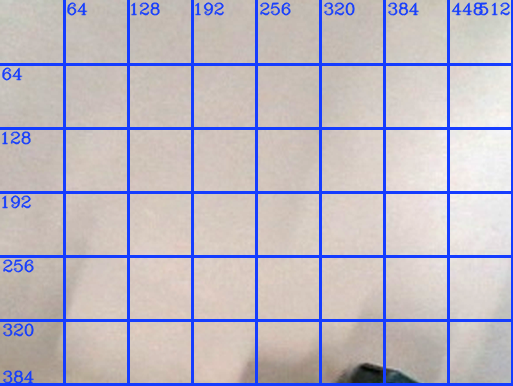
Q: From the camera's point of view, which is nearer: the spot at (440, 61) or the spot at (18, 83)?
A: spot at (18, 83)
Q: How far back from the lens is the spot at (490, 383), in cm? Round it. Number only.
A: 34
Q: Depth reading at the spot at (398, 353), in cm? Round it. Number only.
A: 30
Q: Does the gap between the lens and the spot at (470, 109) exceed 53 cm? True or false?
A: False.
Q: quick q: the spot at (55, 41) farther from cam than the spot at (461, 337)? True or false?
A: False.
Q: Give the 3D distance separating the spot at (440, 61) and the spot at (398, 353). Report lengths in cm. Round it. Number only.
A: 13
